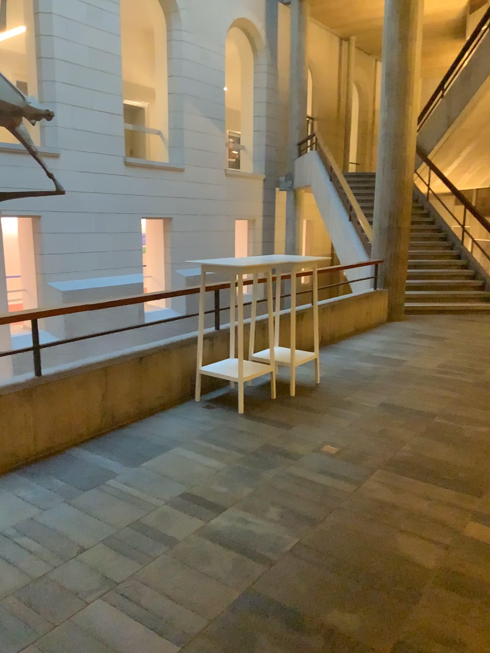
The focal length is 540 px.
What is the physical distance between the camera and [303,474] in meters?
3.25

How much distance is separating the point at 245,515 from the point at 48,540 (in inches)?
37.7

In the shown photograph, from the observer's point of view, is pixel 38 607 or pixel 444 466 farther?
pixel 444 466

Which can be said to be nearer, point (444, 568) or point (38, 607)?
point (38, 607)

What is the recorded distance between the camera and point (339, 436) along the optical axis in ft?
12.5

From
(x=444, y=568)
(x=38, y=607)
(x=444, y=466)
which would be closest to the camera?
(x=38, y=607)

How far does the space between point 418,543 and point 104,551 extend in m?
1.46

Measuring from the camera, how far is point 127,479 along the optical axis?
124 inches

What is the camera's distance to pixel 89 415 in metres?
3.79

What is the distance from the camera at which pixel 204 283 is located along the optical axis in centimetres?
444

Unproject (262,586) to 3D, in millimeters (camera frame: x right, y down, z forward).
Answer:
(79, 1112, 2252)

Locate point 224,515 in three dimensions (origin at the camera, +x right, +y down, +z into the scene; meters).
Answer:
(-0.10, 1.01, 2.79)

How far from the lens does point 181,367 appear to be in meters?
4.55

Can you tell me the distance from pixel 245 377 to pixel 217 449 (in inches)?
39.1

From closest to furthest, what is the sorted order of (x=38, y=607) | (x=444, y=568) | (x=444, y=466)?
(x=38, y=607)
(x=444, y=568)
(x=444, y=466)

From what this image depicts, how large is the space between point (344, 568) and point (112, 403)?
7.11 feet

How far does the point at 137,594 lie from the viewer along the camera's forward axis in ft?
7.23

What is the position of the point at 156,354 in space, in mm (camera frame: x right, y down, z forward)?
(-704, 281, 4320)

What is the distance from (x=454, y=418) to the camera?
163 inches

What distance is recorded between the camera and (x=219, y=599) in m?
2.17

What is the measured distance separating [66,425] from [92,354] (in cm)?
57

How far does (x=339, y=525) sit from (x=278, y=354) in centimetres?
229
